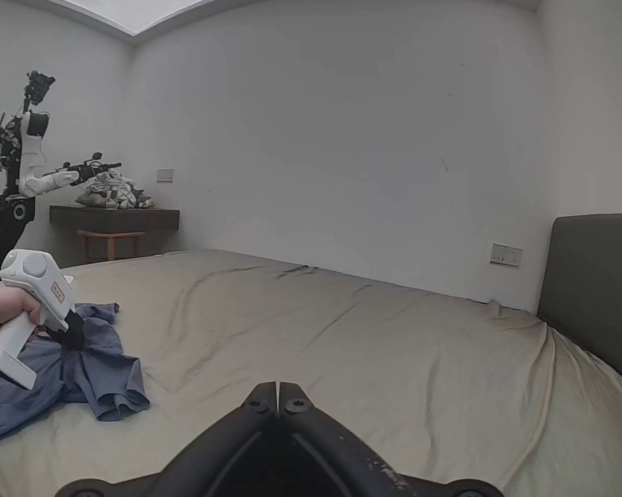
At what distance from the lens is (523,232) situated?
1.162m

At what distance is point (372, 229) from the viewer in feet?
4.620

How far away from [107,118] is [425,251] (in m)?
2.668

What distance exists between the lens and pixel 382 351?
0.624m

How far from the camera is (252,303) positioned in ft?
2.721

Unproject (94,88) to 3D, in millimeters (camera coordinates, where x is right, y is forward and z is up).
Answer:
(-1790, 1623, 1426)

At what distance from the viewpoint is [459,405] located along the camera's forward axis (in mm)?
413

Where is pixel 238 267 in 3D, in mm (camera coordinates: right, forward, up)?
(-350, 1301, -88)

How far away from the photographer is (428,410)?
401 millimetres

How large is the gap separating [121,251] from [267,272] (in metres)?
1.050

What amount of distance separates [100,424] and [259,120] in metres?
1.644

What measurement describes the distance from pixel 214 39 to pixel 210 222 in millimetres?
1392

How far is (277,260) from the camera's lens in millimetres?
1578

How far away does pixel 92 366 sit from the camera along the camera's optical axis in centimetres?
30.7

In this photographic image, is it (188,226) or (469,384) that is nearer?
(469,384)

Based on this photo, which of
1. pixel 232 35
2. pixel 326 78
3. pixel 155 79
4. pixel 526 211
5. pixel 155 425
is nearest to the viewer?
pixel 155 425

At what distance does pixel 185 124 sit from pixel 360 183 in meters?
1.294

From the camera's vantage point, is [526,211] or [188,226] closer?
[526,211]

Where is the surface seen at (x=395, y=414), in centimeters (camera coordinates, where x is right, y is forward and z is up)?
(14.4, 39.0, -26.7)

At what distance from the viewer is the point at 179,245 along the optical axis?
5.884 ft

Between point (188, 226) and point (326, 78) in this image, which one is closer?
point (326, 78)

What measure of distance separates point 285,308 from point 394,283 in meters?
0.752

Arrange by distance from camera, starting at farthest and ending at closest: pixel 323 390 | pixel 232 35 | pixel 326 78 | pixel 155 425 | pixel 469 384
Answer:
pixel 232 35
pixel 326 78
pixel 469 384
pixel 323 390
pixel 155 425
